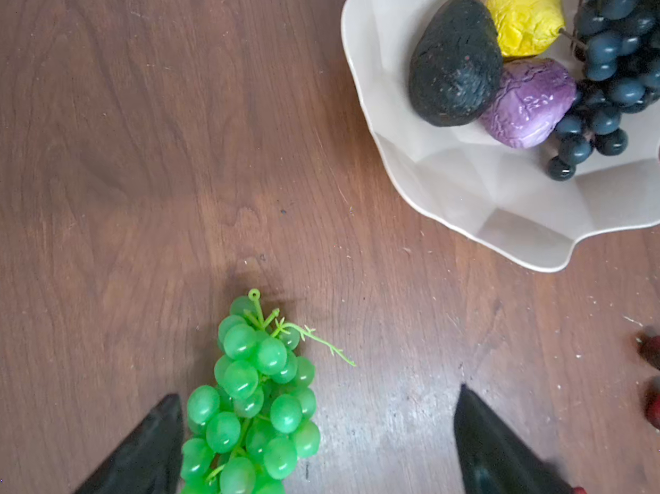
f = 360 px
If the camera stays put, does the avocado need to go right or left to end up horizontally centred?
left
Based on the image, is the avocado less than 30 mm across?
no
To move the avocado at <455, 60> onto the spot where the yellow lemon-like fruit at <526, 11> is, which way and how far in camera left/right, up/down and forward/back? Answer in mm.
54 to the right, 37 up and 15 forward
